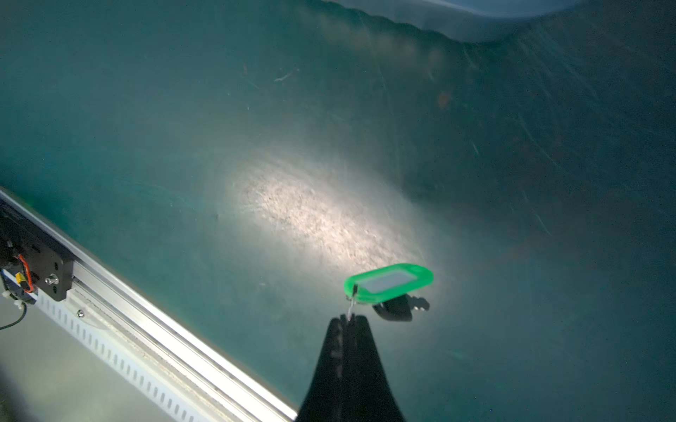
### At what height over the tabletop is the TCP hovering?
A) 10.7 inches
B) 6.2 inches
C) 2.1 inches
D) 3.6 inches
D)

